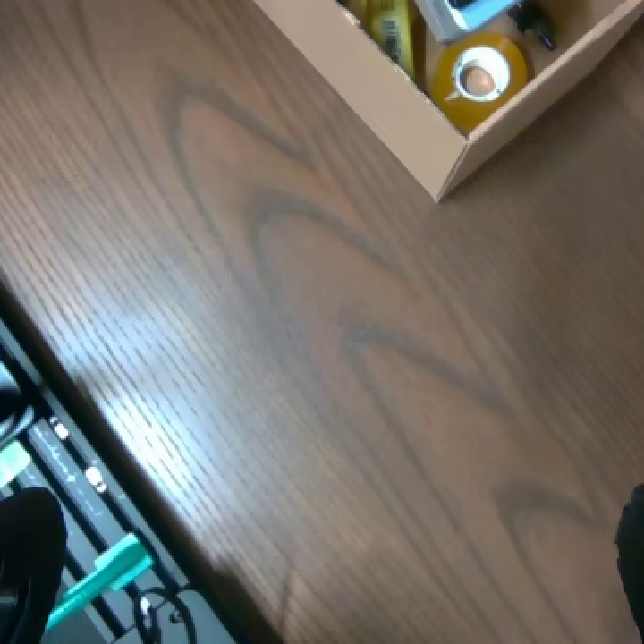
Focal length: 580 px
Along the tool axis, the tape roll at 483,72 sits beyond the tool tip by 31.5 cm.
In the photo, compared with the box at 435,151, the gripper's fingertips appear lower.
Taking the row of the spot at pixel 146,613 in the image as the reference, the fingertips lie above it.
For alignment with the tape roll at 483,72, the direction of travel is right.
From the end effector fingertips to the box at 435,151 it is 24.3 cm.
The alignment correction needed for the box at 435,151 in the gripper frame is 5.1 cm to the right and 2.6 cm up.
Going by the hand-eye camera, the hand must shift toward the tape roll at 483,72 up.
